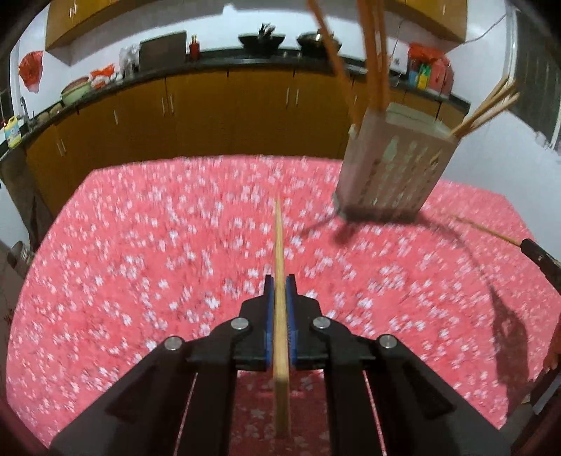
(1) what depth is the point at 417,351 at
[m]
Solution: Approx. 0.155 m.
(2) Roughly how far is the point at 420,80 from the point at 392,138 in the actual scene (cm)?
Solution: Approx. 201.2 cm.
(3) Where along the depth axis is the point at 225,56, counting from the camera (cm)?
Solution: Approx. 125.6 cm.
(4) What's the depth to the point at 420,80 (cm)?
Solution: Approx. 127.2 cm.
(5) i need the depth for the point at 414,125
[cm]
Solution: Approx. 16.9 cm.
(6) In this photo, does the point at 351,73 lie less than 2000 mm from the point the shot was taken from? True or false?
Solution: True.
